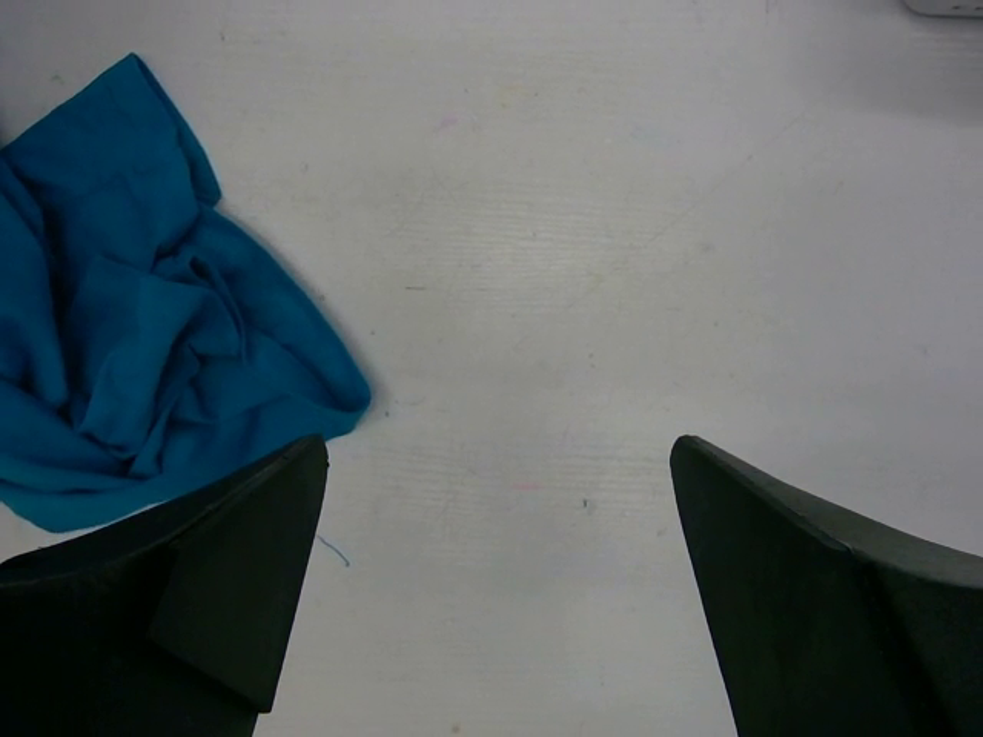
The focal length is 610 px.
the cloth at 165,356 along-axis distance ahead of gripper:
95 mm.
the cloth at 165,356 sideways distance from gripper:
Left: 149 mm.
